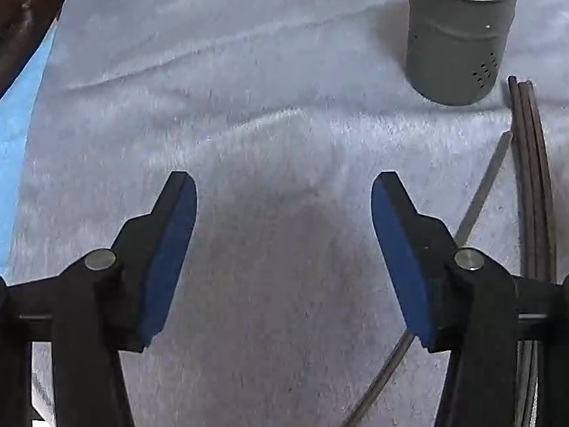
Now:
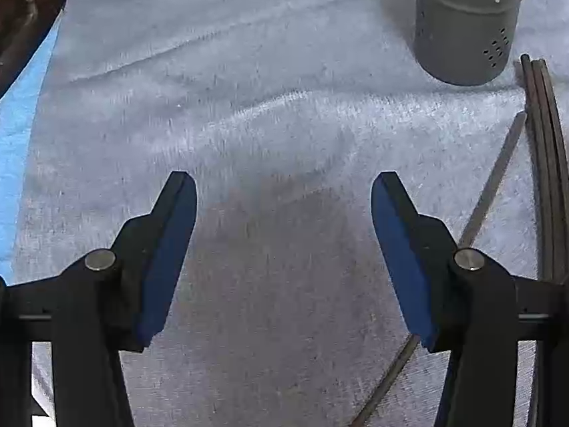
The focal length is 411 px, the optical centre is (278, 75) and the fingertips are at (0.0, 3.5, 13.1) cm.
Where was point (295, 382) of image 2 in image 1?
[289, 386]
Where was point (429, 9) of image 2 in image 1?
[421, 32]
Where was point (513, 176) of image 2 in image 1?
[499, 192]
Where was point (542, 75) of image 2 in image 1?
[528, 97]
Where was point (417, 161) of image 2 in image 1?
[406, 177]
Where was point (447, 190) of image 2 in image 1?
[435, 206]
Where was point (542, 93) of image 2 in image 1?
[528, 114]
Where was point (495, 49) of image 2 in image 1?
[483, 71]
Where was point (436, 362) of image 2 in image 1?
[422, 369]
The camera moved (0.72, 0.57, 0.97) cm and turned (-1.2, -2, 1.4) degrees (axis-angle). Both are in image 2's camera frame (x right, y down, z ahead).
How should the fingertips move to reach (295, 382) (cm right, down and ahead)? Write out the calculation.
Same point in image 1: (289, 386)
Lens distortion: large, but it has little effect on this depth
With the camera's turn undone = (289, 386) rotated by (1.2, 2, -1.4) degrees = (310, 373)
Disparity in x = 310 - 295 = 15 px
Pixels from centre = 310 - 278 = 32 px
Depth = (focal length × move right - pixels from centre × move ahead) / disparity = (411 × 0.72 - 32 × 0.97) / 15 = (295.92 - 31.04) / 15 = 264.88 / 15 = 17.7 cm
Right of the camera ≈ 0.9 cm
Down from the camera ≈ 16.6 cm
Offset = (right, down, depth) - fingertips = (0.9, 16.6, 17.7) - (0.0, 3.5, 13.1) = (0.9, 13.1, 4.6) cm
Between the fingers? no
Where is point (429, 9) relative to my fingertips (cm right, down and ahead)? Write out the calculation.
Same point in image 1: (421, 32)
Lens distortion: too large to triangulate
Estimated depth ≈ 24.0 cm
Right of the camera ≈ 9.4 cm
Down from the camera ≈ -4.1 cm
Offset = (right, down, depth) - fingertips = (9.4, -4.1, 24.0) - (0.0, 3.5, 13.1) = (9.4, -7.6, 10.9) cm
Between the fingers? no
